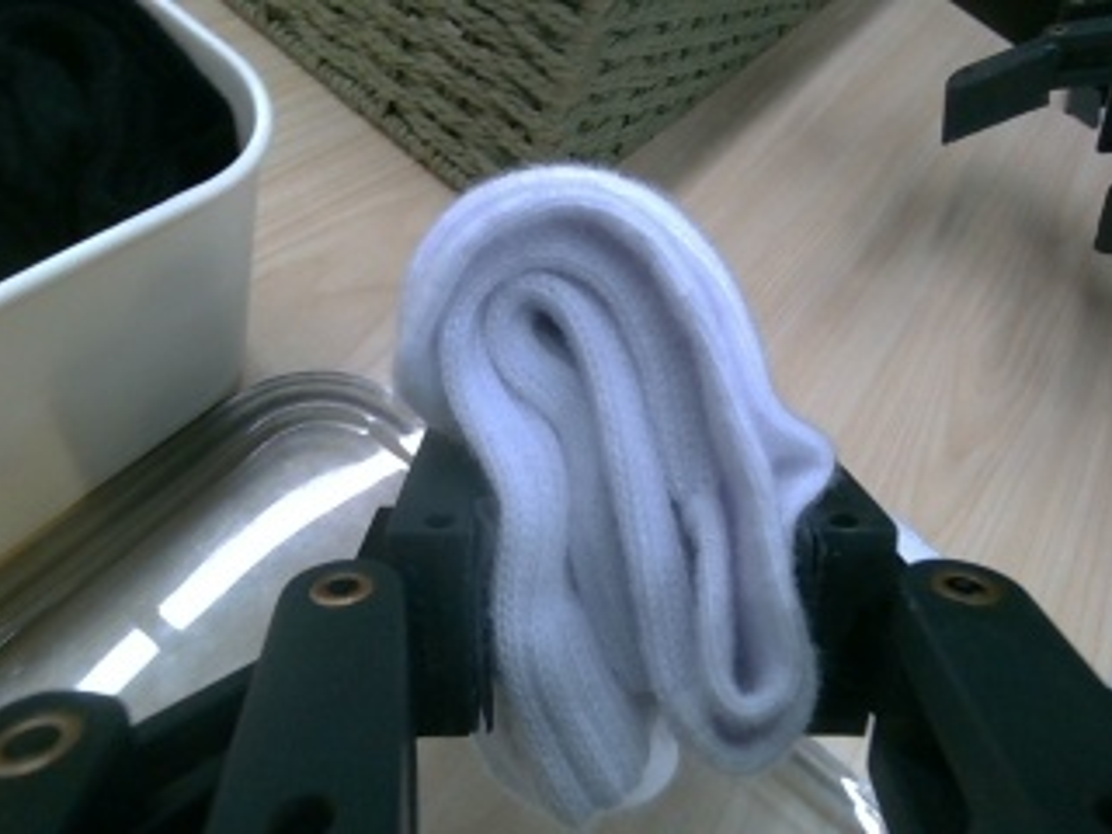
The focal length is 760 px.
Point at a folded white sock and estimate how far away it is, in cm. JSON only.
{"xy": [620, 467], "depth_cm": 8.0}
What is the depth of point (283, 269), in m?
0.21
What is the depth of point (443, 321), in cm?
8.5
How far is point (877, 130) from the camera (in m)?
0.35
